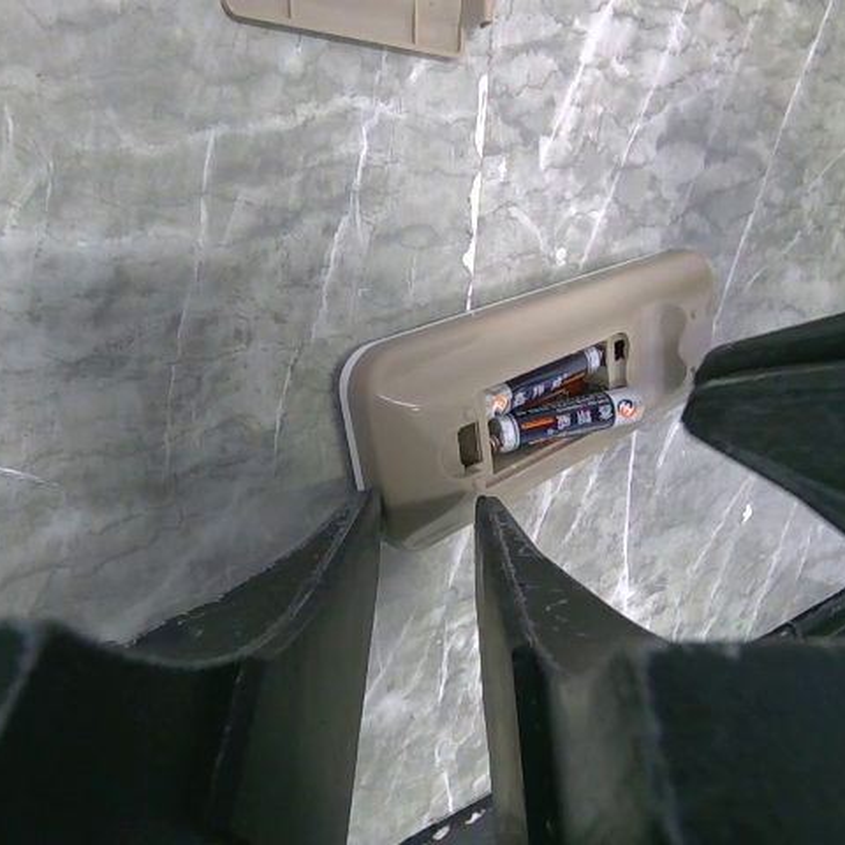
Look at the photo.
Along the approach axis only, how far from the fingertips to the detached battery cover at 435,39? About 0.081 m, forward only.
